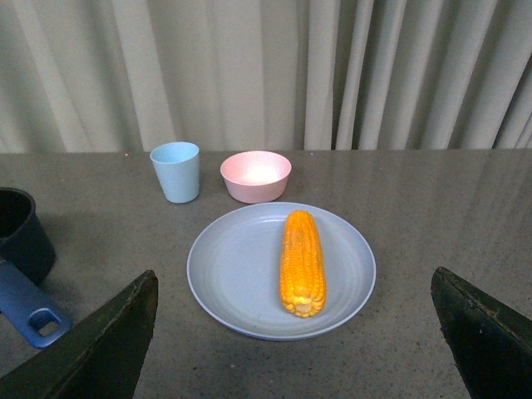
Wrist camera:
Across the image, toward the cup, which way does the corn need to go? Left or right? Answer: left
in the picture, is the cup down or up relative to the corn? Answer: up
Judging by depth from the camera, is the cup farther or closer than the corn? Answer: farther
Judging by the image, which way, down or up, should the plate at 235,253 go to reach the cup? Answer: up
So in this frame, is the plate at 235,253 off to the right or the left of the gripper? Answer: left
